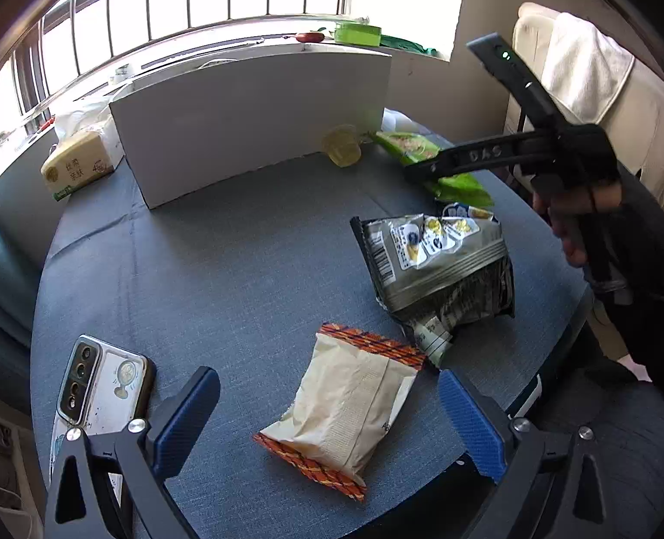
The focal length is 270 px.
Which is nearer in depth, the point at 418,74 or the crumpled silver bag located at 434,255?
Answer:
The crumpled silver bag located at 434,255
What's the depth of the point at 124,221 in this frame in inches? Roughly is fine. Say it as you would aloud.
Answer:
Eight inches
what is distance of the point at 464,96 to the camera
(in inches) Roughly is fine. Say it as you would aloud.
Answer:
Twenty-four inches
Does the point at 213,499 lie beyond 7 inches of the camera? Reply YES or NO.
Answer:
NO
